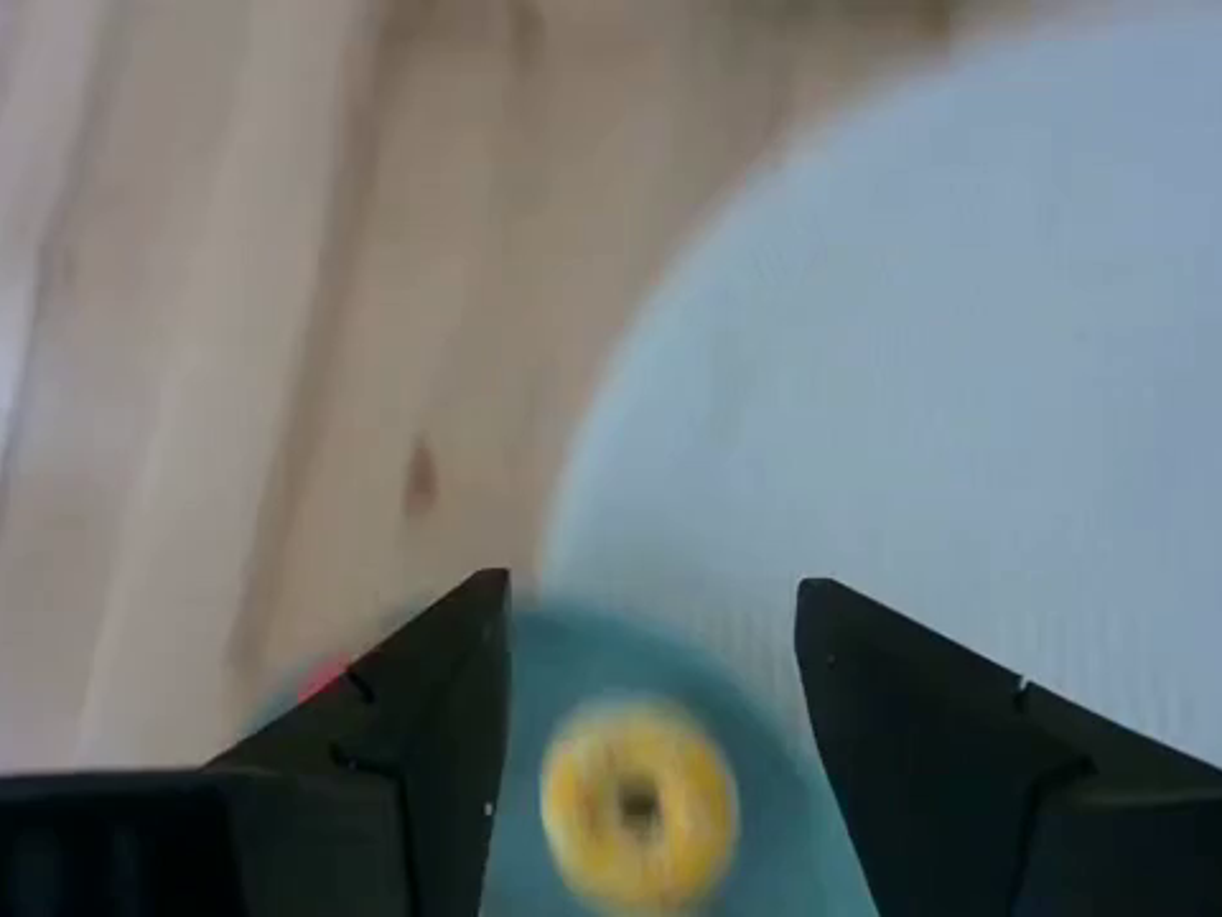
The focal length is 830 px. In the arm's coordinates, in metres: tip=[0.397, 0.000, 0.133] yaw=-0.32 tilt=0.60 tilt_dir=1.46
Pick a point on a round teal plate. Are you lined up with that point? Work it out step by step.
Round teal plate: at (586, 658)
Where the gripper would land if it went straight down: (688, 636)
Error right in the picture ≈ -0.028 m
Error up in the picture ≈ -0.006 m
Picture right, in the arm's axes = (cos(yaw), sin(yaw)) = (cos(-0.32), sin(-0.32)) = (0.949, -0.315)
Picture up, in the arm's axes = (-sin(yaw), cos(yaw)) = (0.315, 0.949)
Move = error right × picture right + error up × picture up = -0.028 × (0.949, -0.315) + (-0.006) × (0.315, 0.949) = (-0.028, 0.003) m
New position = tip + move = (0.397, 0.000) + (-0.028, 0.003) = (0.369, 0.003) m
Length of the move = √((-0.028)² + 0.003²) = 0.028 m
Lined up (within 0.02 m)? 0.028 ≥ 0.02, so no
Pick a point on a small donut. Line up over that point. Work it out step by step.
Small donut: at (637, 793)
Where the gripper would land if it went straight down: (688, 636)
Error right in the picture ≈ -0.013 m
Error up in the picture ≈ -0.039 m
Picture right, in the arm's axes = (cos(yaw), sin(yaw)) = (cos(-0.32), sin(-0.32)) = (0.949, -0.315)
Picture up, in the arm's axes = (-sin(yaw), cos(yaw)) = (0.315, 0.949)
Move = error right × picture right + error up × picture up = -0.013 × (0.949, -0.315) + (-0.039) × (0.315, 0.949) = (-0.025, -0.033) m
New position = tip + move = (0.397, 0.000) + (-0.025, -0.033) = (0.372, -0.033) m
Length of the move = √((-0.025)² + (-0.033)²) = 0.041 m
Lined up before the move (within 0.02 m)? 0.041 ≥ 0.02, so no
